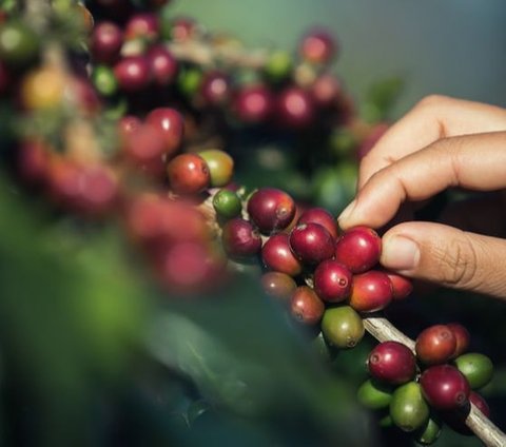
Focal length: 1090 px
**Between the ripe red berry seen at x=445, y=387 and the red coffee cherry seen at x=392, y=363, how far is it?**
18 millimetres

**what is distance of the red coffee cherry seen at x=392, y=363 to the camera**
349 millimetres

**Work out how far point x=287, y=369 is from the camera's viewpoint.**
211 millimetres

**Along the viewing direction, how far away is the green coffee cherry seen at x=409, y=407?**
351 millimetres

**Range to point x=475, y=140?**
429 millimetres

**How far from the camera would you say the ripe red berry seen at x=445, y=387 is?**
345 millimetres

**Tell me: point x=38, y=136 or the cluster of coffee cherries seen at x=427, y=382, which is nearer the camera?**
point x=38, y=136

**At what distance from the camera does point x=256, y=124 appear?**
443 millimetres

